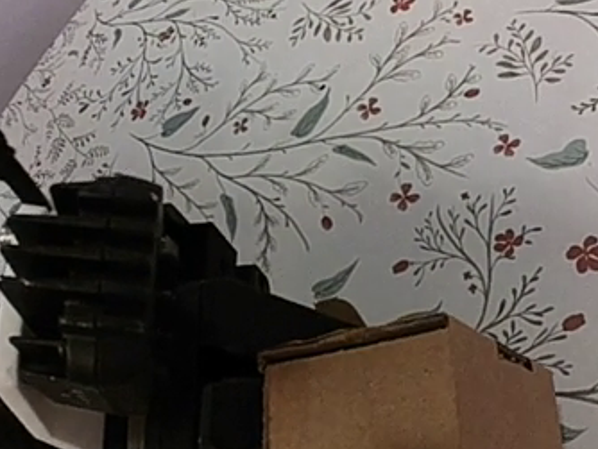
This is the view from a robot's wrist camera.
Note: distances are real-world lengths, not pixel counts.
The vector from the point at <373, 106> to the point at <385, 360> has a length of 0.219 m.
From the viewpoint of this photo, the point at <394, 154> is 0.303 m away.
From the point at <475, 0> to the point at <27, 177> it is 0.287 m.
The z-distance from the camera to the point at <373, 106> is 0.325 m.
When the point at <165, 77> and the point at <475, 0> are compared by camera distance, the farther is the point at <165, 77>.
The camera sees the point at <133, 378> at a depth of 0.088 m.
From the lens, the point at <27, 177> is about 0.108 m away.
